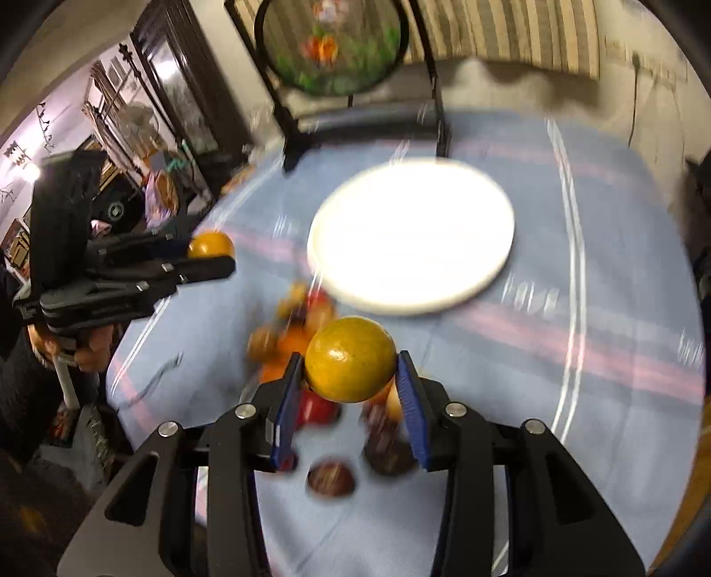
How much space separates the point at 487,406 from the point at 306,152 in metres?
0.639

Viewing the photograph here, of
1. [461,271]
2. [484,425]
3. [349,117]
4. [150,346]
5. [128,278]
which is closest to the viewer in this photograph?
[484,425]

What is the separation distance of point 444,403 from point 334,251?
29.7cm

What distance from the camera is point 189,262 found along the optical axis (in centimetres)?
15.4

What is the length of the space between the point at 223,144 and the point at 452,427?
5.837 feet

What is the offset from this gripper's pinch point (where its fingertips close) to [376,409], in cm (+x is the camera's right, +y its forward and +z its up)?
(2.0, 9.0, -6.6)

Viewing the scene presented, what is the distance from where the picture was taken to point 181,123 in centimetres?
134.1

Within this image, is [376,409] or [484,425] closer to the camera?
[484,425]

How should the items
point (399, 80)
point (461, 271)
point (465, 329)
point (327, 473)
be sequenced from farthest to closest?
point (399, 80)
point (461, 271)
point (465, 329)
point (327, 473)

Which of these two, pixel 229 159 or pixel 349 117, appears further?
pixel 229 159

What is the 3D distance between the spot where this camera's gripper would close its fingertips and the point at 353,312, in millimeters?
177

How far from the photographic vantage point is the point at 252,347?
29.2cm

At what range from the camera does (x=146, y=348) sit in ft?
1.273

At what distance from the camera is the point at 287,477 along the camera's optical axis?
0.708ft

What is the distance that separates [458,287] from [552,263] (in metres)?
0.130

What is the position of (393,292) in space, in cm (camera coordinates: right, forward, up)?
(4.6, 29.9, -0.3)

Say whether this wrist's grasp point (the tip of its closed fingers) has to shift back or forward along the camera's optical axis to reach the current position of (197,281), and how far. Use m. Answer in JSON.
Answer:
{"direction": "forward", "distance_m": 0.031}

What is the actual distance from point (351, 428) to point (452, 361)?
114mm

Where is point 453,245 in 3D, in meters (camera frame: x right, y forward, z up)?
(0.122, 0.308, 0.054)

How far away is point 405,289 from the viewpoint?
0.297 metres

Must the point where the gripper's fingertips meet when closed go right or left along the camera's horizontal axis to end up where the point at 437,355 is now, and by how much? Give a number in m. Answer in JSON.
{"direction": "right", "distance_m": 0.081}

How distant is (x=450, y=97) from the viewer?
2.828 ft

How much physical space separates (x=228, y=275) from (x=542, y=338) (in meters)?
0.280

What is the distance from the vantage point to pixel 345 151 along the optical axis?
543 mm

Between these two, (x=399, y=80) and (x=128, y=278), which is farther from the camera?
(x=399, y=80)

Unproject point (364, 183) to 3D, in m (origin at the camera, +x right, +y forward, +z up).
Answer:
(0.019, 0.402, 0.166)

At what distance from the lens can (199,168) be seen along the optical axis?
164.7cm
